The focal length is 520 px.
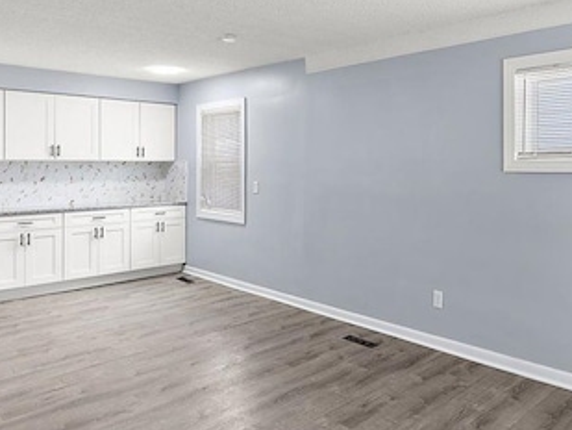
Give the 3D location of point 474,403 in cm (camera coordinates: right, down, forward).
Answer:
(114, 112, 306)

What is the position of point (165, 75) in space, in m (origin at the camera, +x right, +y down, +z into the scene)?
(-1.37, -1.68, 6.43)

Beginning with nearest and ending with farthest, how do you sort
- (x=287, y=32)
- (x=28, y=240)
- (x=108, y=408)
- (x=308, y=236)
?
(x=108, y=408), (x=287, y=32), (x=308, y=236), (x=28, y=240)

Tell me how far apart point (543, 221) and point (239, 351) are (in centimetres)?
246

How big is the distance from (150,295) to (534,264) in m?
4.16

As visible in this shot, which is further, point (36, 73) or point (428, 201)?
point (36, 73)

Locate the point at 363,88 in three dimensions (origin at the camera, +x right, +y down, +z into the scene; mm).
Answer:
(699, -1131, 4468)

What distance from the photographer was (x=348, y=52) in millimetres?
4552

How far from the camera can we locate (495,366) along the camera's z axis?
356 cm

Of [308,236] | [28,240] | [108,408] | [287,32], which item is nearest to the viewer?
[108,408]

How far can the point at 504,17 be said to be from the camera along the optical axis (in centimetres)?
331

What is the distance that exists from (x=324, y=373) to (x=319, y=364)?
18cm

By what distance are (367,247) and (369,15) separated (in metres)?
1.98

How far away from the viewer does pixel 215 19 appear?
3881 millimetres

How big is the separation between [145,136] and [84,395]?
402 cm

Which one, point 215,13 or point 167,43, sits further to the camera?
point 167,43

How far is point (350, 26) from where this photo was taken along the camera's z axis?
3907 mm

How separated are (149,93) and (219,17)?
133 inches

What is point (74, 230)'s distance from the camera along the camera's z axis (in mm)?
6384

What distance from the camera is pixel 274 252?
18.5 feet

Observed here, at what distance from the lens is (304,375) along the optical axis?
3.68 meters

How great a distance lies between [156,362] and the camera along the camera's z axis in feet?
13.4

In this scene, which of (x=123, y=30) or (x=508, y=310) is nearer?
(x=508, y=310)
